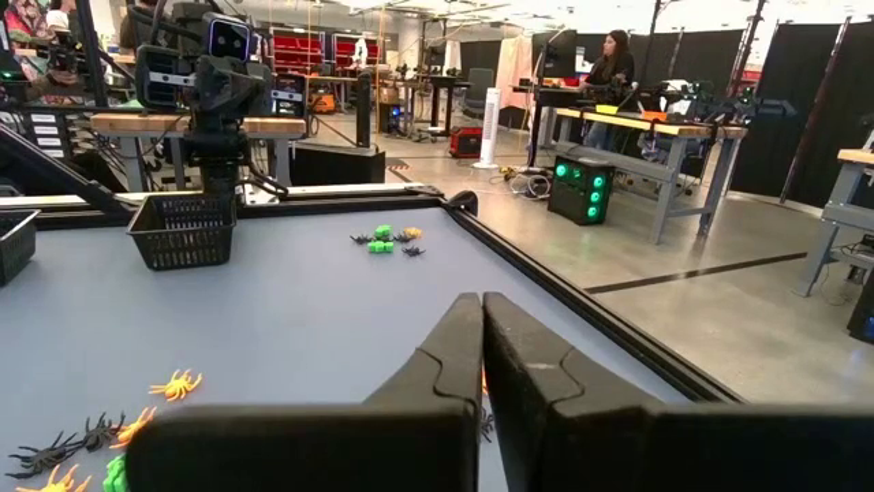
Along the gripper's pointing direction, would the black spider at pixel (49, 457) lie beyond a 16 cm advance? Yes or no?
No.

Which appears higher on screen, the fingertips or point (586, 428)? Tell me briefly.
In the picture, the fingertips appear higher than point (586, 428).

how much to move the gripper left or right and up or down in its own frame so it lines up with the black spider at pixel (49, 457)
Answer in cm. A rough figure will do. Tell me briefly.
Go 25 cm to the left and 16 cm down.

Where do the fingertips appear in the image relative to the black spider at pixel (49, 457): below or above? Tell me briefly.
In the image, the fingertips are above the black spider at pixel (49, 457).

